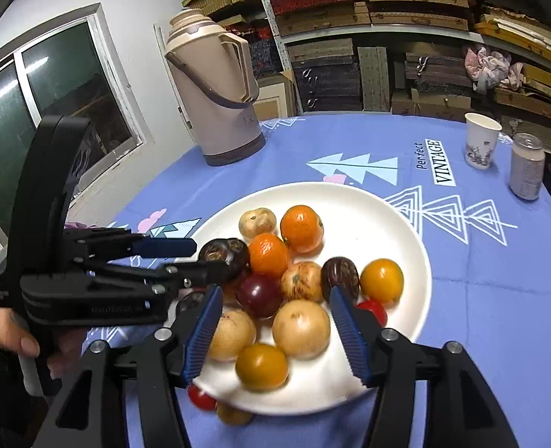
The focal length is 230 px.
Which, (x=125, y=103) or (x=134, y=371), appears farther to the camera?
(x=125, y=103)

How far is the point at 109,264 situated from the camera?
0.11m

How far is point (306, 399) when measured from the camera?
0.12 metres

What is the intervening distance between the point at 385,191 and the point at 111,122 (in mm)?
1553

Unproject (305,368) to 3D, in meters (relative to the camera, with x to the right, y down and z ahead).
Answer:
(0.023, 0.112, 0.156)

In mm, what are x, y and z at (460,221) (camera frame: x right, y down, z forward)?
(226, -5, 220)

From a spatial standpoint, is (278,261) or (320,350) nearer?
(320,350)

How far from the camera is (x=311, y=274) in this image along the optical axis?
0.610ft

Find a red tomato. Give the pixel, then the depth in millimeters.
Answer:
(202, 399), 136 millimeters

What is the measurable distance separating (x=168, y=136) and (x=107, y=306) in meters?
1.55

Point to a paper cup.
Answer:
(480, 141)

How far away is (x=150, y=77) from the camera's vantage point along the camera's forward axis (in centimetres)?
111.6

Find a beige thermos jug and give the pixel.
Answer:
(215,95)

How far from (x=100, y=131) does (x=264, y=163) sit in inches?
51.18

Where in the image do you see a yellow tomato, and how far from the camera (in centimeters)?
(262, 367), 13.5 centimeters

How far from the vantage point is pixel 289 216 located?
228 millimetres

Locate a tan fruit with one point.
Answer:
(234, 416)

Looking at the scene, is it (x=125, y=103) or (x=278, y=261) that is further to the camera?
(x=125, y=103)

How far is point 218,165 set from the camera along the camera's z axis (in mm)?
517

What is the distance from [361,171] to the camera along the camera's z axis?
351 millimetres

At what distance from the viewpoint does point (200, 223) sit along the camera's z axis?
358mm

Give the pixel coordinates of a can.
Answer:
[526, 168]

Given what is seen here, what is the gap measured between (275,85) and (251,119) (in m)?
0.94
